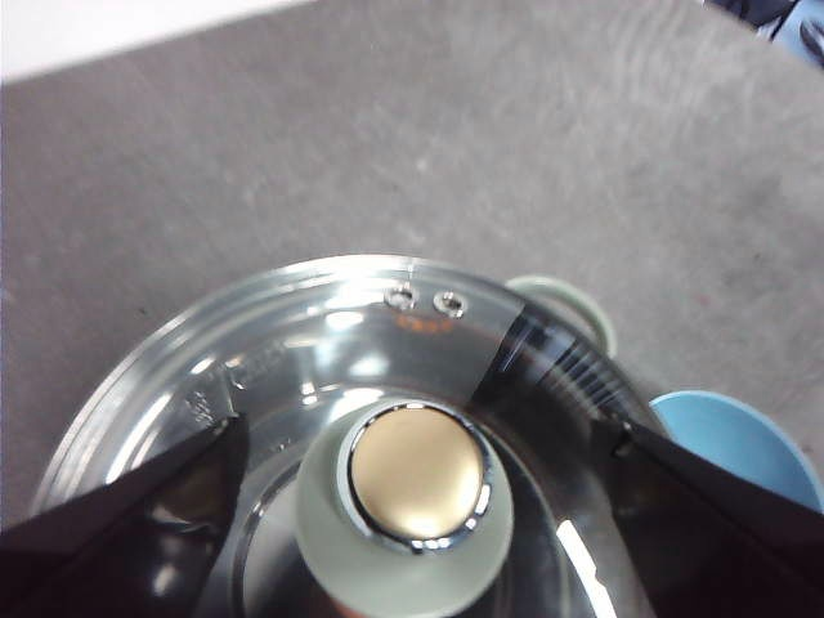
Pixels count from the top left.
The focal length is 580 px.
How wide should I open the fingers to get around the knob? Answer in a sentence.
The span of the knob from edge to edge is 4.0 centimetres.

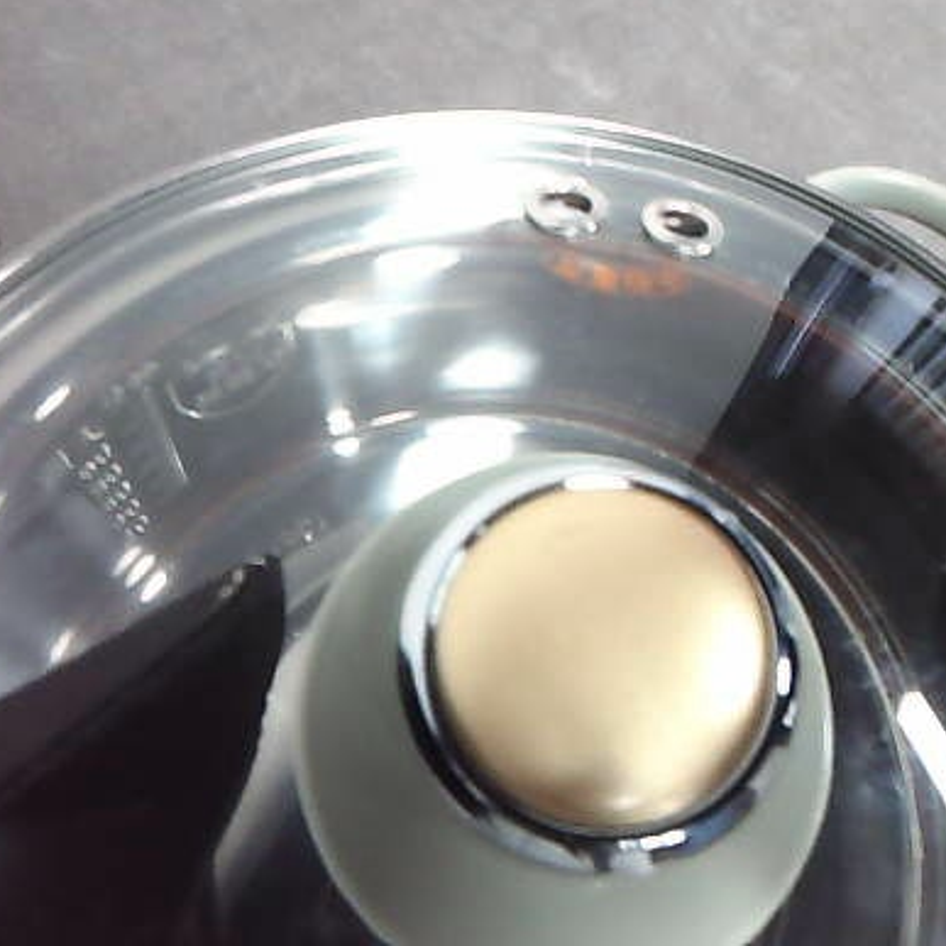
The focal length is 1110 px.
How wide should I open the fingers to get around the round knob? Answer in a sentence.
The span of the round knob from edge to edge is 4.0 centimetres.

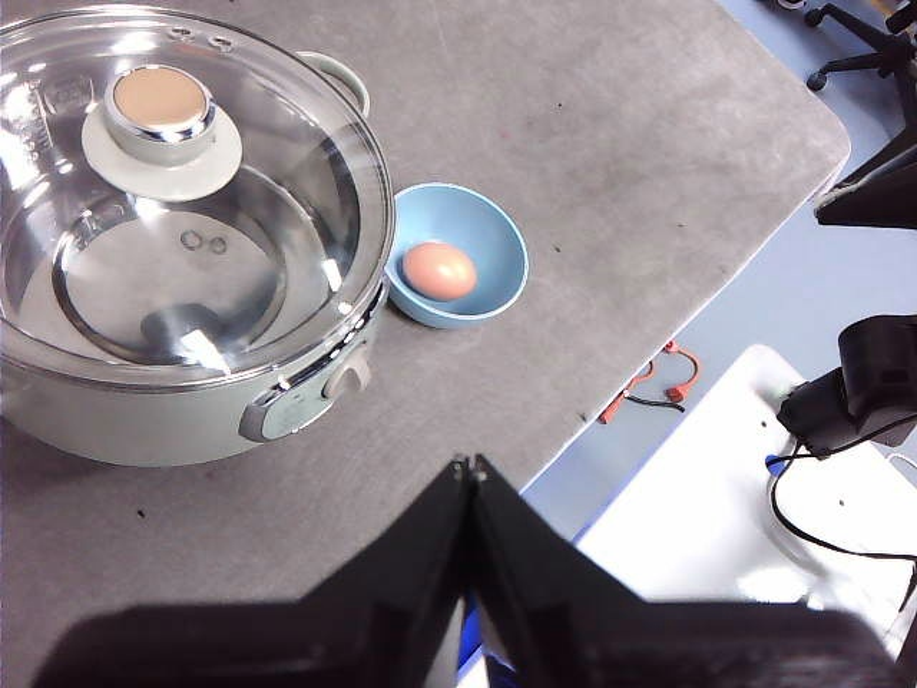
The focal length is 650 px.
How wide should I open the fingers to get around the tan egg? Answer in a sentence.
The span of the tan egg from edge to edge is 6.1 centimetres.

